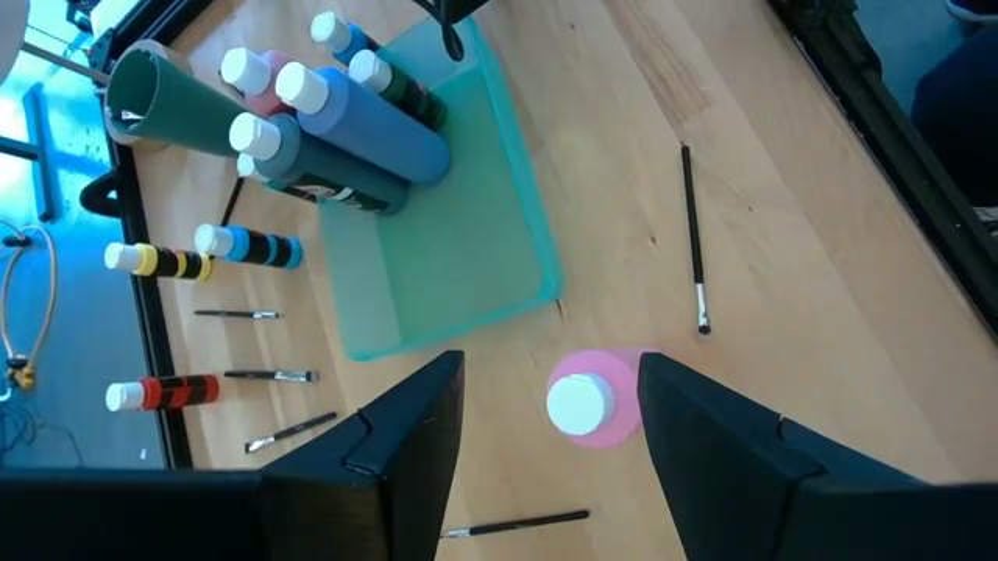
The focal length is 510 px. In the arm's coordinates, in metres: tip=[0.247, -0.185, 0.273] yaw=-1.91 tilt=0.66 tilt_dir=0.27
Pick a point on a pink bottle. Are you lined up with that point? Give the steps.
Pink bottle: pixel (590, 399)
Spot straight below the gripper: (679, 374)
Offset right in the image ≈ -0.024 m
Offset up in the image ≈ -0.011 m
Image right, in the arm's axes = (cos(yaw), sin(yaw)) = (cos(-1.91), sin(-1.91)) = (-0.333, -0.943)
Image up, in the arm's axes = (-sin(yaw), cos(yaw)) = (0.943, -0.333)
Move = offset right × image right + offset up × image up = -0.024 × (-0.333, -0.943) + (-0.011) × (0.943, -0.333) = (-0.002, 0.026) m
Goal = tip + move = (0.247, -0.185) + (-0.002, 0.026) = (0.245, -0.159) m
Distance to move = √((-0.002)² + 0.026²) = 0.026 m
Lined up (within 0.02 m)? 0.026 ≥ 0.02, so no
